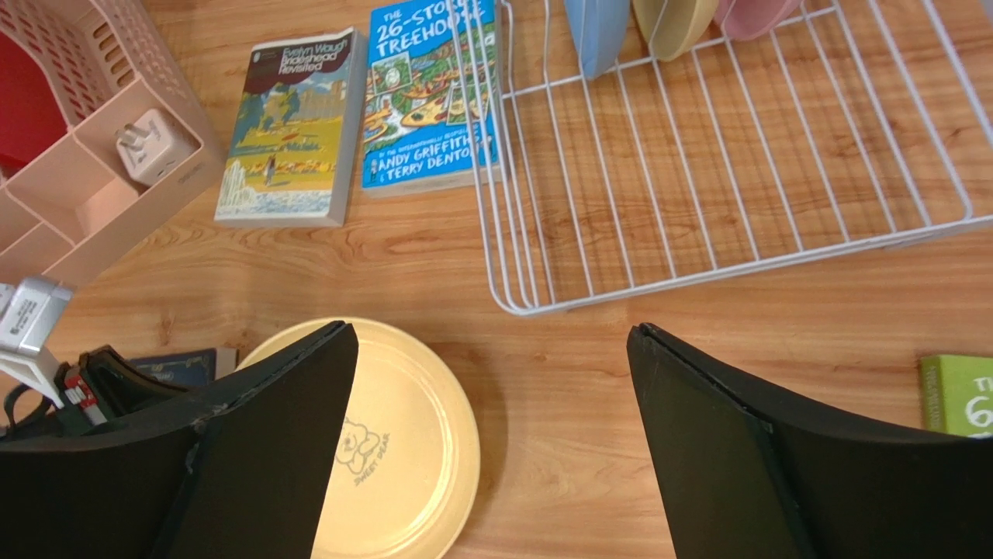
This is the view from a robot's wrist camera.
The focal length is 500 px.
If the hand sits mid-frame, which side of it, right or left, has more room to spare because of the green book located at (958, 396)?
left

Would taping a card over the left half of the image leave the dish rack located at (723, 151) mostly uncovered?
yes

